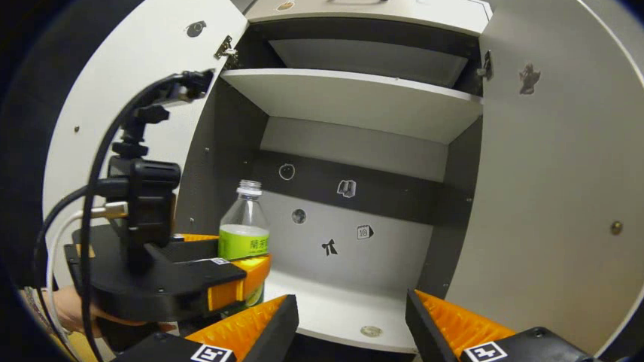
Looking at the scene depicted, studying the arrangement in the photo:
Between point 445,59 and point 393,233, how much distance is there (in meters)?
0.464

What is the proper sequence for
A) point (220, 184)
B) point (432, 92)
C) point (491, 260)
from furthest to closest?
point (220, 184)
point (432, 92)
point (491, 260)

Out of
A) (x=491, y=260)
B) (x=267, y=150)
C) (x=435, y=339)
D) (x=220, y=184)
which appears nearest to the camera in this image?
(x=435, y=339)

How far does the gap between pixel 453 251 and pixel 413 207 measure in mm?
191

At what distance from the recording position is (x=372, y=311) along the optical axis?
1.289ft

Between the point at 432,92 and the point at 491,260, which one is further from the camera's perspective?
the point at 432,92

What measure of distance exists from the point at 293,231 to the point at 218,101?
0.374 meters

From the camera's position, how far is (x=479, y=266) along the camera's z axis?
0.209 meters

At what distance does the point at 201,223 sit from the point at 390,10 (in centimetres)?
59.9

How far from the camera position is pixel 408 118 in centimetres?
44.6

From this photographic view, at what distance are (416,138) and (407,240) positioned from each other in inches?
10.91

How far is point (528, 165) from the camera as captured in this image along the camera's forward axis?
157 millimetres

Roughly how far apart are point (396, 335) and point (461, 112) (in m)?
0.444

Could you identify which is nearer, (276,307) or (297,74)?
(276,307)

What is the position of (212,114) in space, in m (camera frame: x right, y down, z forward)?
(-0.217, -0.147, 0.423)

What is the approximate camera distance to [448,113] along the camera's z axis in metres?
0.369

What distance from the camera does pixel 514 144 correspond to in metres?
0.186

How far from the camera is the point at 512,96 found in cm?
19.1

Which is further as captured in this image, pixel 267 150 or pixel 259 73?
pixel 267 150

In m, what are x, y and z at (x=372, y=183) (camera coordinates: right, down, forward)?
(0.115, 0.006, 0.544)

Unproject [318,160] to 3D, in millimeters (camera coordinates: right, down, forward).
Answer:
(-9, -56, 580)

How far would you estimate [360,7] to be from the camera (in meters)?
0.338

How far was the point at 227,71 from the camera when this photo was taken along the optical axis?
41.0 cm
